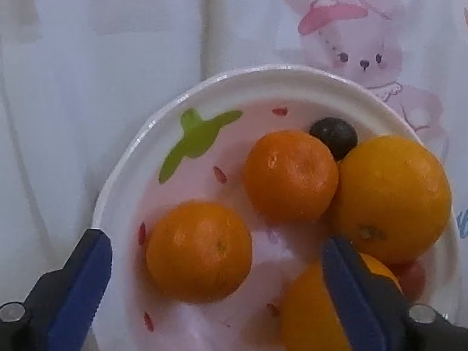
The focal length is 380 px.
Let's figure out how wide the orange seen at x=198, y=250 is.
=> 0.041 metres
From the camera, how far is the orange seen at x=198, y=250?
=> 0.134 metres
